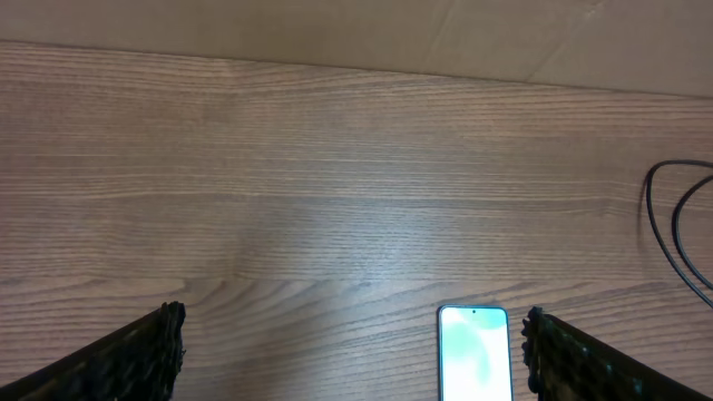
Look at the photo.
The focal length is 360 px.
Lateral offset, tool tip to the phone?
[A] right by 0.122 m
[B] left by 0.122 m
[A] right by 0.122 m
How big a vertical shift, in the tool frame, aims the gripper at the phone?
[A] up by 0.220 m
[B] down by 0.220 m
[B] down by 0.220 m
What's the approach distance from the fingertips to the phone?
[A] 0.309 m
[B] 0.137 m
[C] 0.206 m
[C] 0.206 m
